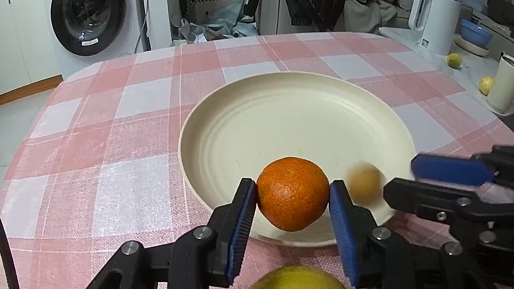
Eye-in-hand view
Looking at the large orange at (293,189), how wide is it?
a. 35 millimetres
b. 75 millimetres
a
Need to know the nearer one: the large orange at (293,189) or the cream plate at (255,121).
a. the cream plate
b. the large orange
b
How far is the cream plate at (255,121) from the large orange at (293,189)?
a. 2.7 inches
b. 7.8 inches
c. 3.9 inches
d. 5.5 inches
d
